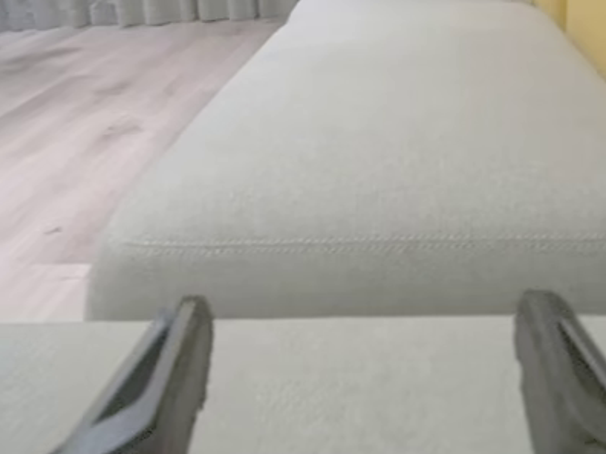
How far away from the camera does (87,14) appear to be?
3.931 meters

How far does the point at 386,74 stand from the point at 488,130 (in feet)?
0.827

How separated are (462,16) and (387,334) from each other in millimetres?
1047

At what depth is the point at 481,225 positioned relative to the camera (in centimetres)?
61.2

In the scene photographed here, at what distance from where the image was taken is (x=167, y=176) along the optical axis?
0.741m

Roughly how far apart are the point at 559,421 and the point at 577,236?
1.802 ft

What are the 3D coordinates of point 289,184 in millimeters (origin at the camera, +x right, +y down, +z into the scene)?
(-11, -38, 683)

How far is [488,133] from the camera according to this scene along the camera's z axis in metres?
0.742

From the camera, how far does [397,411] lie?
1.103 feet

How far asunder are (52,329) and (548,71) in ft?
2.405

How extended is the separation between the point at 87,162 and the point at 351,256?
1.445m

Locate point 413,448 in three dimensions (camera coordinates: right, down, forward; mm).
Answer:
(47, 94, 312)

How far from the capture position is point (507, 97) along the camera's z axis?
85.9 cm

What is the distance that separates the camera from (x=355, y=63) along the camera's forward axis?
102.8 centimetres

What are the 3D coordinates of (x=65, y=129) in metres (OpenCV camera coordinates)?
(-0.686, -0.281, 2.245)

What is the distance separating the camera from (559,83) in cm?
91.0

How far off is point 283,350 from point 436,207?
0.272m

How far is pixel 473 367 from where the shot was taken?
0.368 meters
